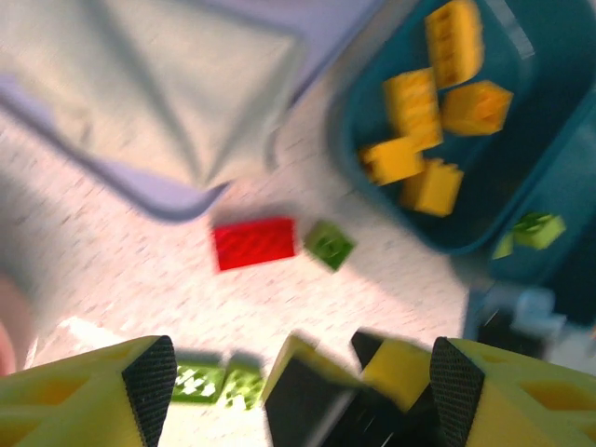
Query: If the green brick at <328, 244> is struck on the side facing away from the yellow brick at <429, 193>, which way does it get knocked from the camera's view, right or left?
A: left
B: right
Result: B
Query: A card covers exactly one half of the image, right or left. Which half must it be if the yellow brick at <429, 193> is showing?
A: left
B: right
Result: A
